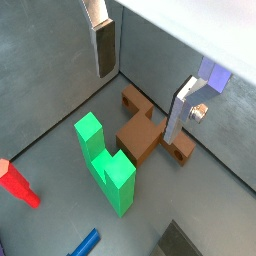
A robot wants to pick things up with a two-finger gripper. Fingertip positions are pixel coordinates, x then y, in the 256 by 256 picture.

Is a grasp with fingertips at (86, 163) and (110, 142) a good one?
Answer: Yes

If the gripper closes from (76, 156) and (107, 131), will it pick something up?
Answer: Yes

